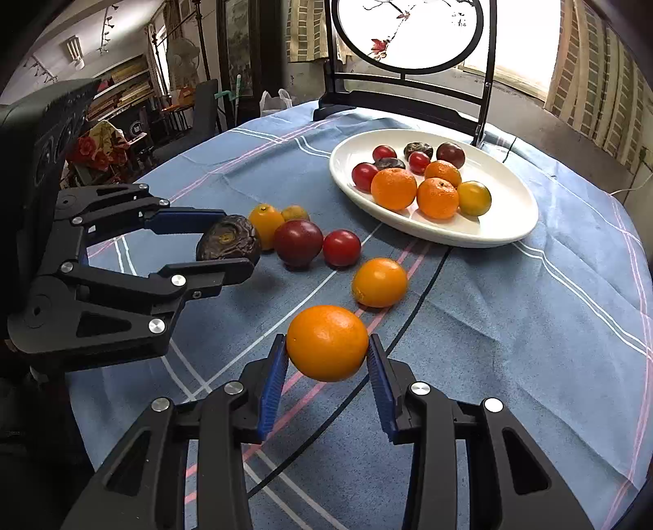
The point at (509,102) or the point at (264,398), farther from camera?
Between the point at (509,102) and the point at (264,398), the more distant from the lens is the point at (509,102).
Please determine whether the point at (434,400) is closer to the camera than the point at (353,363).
yes
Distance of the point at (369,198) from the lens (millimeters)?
Relative to the camera, the point at (369,198) sits at a depth of 252mm.
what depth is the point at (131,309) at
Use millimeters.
The depth of the point at (131,309) is 89mm.
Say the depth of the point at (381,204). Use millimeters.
In camera coordinates, the point at (381,204) has a depth of 230mm.
